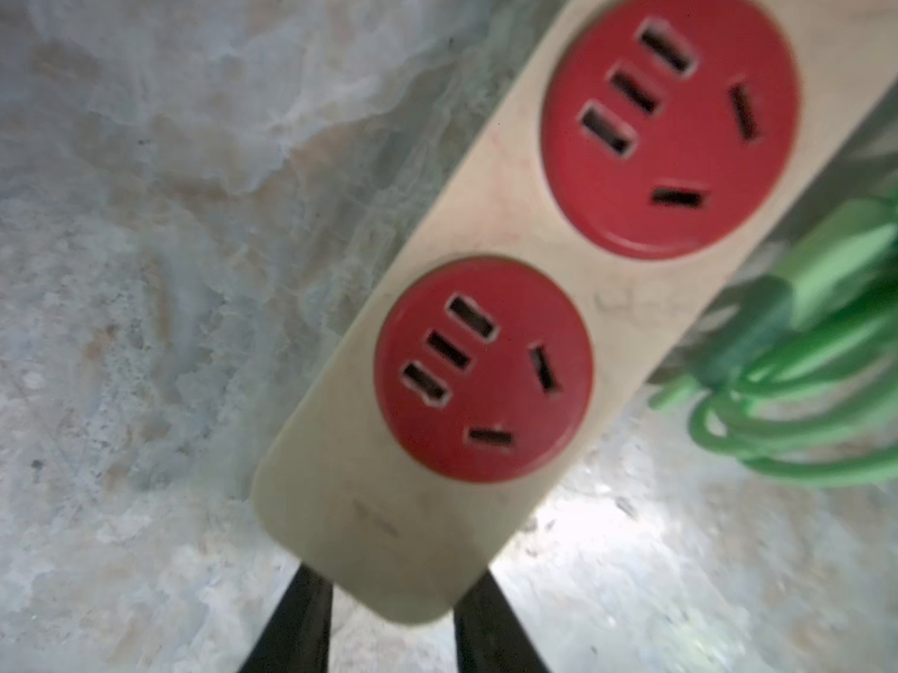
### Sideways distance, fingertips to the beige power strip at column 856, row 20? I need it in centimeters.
7.2cm right

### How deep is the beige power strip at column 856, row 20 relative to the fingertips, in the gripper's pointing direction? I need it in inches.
0.5in

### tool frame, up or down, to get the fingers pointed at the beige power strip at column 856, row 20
up

